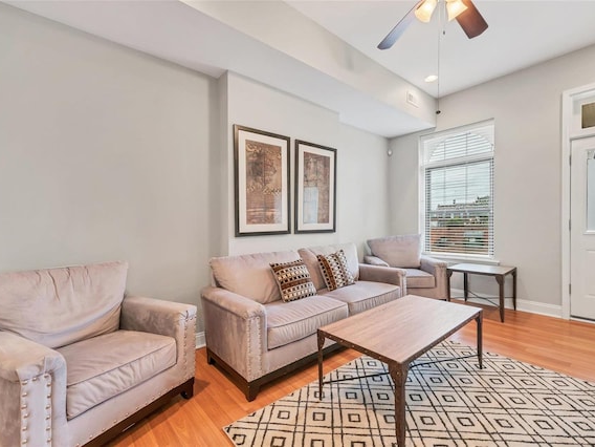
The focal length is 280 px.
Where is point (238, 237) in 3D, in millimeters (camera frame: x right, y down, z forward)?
(-604, 146, 2870)

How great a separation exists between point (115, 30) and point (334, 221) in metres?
2.95

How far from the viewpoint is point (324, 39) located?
2.77 meters

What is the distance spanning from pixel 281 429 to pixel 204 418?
0.51m

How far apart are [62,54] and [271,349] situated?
107 inches

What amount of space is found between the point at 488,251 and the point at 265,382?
3.61 m

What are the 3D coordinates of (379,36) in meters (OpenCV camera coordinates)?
(0.86, -1.94, 2.88)

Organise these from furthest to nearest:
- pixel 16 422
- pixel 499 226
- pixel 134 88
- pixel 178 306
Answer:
pixel 499 226, pixel 134 88, pixel 178 306, pixel 16 422

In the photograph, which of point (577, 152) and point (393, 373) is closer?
point (393, 373)

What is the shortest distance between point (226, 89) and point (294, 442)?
2895mm

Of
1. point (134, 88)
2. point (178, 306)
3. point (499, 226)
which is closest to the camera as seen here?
point (178, 306)

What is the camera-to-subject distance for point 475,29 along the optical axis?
2007mm

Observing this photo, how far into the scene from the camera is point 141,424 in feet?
5.66

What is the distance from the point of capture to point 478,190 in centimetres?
403

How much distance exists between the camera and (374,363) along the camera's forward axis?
7.79ft

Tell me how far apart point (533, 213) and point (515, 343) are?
5.76 feet

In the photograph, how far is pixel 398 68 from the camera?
11.4 ft

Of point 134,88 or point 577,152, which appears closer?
point 134,88

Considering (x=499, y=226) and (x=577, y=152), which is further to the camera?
(x=499, y=226)

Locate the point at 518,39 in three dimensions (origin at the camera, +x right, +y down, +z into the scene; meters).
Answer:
(2.36, -1.97, 2.93)

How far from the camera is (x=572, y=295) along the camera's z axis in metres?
3.21

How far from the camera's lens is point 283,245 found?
10.8ft

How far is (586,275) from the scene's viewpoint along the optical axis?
313cm
